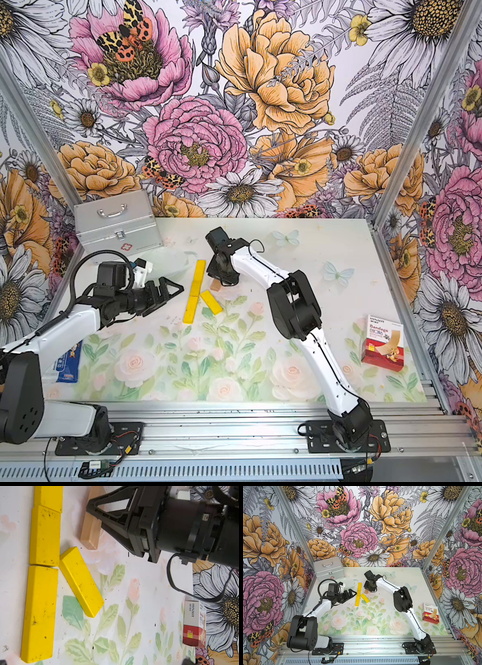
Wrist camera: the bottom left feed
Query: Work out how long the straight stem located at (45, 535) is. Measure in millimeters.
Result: 58 millimeters
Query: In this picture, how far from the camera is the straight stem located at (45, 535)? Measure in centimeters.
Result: 18.5 centimeters
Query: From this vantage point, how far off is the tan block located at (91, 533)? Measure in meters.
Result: 0.236 meters
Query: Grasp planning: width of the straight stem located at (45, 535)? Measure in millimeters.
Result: 31 millimeters
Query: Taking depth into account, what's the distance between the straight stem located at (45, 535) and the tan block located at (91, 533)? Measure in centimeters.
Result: 7.1 centimeters
